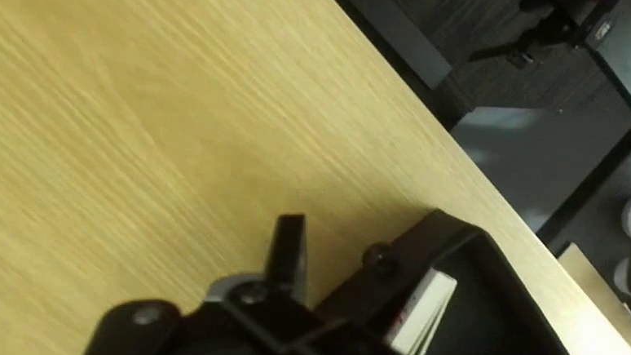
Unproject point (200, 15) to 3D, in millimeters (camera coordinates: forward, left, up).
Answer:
(412, 77, 111)

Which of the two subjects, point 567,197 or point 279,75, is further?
point 567,197

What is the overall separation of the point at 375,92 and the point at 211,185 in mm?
139

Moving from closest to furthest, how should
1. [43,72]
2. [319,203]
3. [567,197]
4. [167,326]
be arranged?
[167,326], [43,72], [319,203], [567,197]

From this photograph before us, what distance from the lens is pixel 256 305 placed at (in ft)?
0.37

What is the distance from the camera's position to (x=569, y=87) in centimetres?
144.9

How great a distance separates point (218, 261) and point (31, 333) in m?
0.13

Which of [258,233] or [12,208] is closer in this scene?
[12,208]

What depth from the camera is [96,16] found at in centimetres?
39.6

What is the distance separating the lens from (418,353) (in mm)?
375

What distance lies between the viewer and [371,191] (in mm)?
462

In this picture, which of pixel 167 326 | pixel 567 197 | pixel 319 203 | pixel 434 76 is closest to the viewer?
pixel 167 326

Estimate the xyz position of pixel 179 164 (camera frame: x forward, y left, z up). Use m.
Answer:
(0.423, 0.093, 0.009)

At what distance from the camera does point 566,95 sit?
1.45 meters

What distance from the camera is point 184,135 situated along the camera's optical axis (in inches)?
16.58

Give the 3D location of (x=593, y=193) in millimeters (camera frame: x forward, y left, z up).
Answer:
(789, -379, -22)

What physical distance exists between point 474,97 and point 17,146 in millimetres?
1146

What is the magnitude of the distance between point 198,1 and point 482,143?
0.87m

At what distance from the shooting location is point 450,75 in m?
1.35

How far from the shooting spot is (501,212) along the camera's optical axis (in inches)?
19.44

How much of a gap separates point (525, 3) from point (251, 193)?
463 mm

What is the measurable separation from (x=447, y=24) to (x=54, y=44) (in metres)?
1.08
